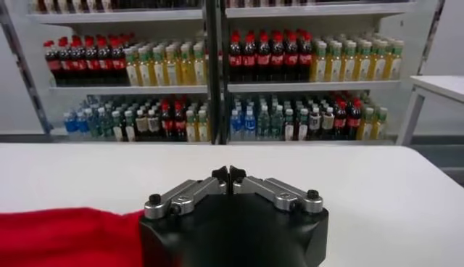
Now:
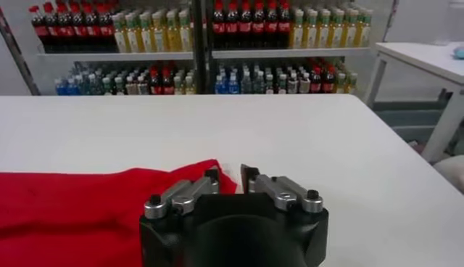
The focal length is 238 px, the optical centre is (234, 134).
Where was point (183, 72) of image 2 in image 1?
[196, 105]
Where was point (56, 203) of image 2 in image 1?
out of view
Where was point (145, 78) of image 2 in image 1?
[156, 112]
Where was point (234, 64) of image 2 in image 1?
[250, 96]
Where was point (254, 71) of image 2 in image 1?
[272, 105]
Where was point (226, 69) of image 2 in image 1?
[242, 102]
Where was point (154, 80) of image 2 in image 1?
[165, 114]
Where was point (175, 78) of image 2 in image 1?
[188, 112]
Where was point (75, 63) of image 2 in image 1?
[85, 96]
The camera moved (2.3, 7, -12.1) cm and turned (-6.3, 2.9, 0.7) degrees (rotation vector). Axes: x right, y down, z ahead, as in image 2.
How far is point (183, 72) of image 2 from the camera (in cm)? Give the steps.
Same point in image 1: (196, 105)
Lens distortion: small
Without the rotation = (196, 105) rotated by (6.3, -2.9, -0.7) degrees = (182, 78)
Disparity in y = 78 - 72 = 6 px, too small to triangulate
Estimated depth ≈ 146.9 cm
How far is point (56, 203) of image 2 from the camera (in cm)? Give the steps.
Same point in image 1: out of view, so can't triangulate
Estimated depth ≈ 32.0 cm
